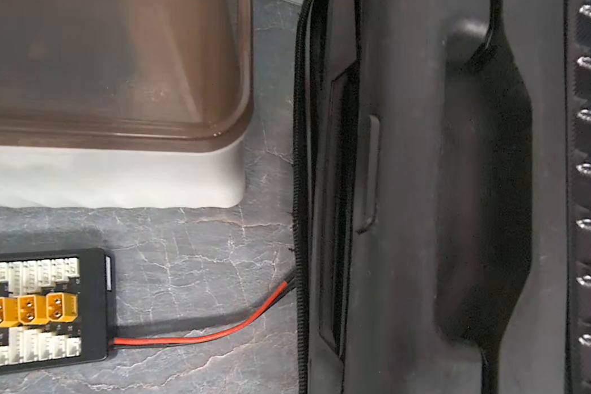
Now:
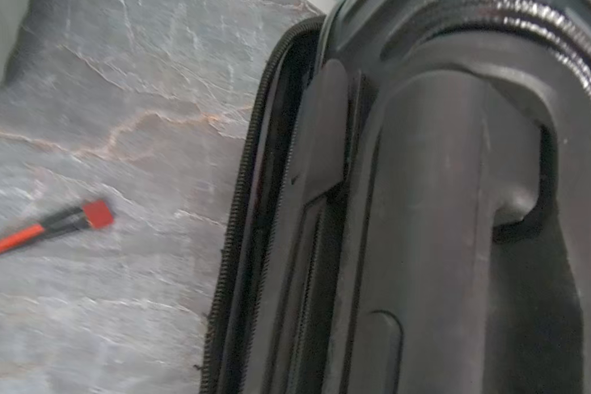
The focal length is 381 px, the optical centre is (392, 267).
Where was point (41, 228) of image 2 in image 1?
[286, 283]
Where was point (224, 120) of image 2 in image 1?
hidden
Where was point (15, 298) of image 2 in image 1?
[282, 334]
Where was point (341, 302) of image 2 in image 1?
moved
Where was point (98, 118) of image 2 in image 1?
hidden
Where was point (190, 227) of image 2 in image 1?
hidden
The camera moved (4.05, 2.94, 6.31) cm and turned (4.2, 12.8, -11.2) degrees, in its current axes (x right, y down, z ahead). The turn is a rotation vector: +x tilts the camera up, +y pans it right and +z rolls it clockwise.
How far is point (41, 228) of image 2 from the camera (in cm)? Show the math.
Match in image 1: (286, 283)
Lens distortion: small
Corrected for the turn = (286, 283) rotated by (-4.2, -12.8, 11.2) degrees = (182, 282)
Shift in x = 182 − 41 = 141 px
Pixels from centre = 182 − 392 = -210 px
Depth = (focal length × move right − pixels from centre × move ahead) / shift = (381 × 4.05 − (-210) × 6.31) / 141 = (1543.05 − (-1325.1)) / 141 = 2868.15 / 141 = 20.3 cm
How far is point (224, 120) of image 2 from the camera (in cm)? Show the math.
Match in image 1: hidden, so can't triangulate
Depth ≈ 26.4 cm
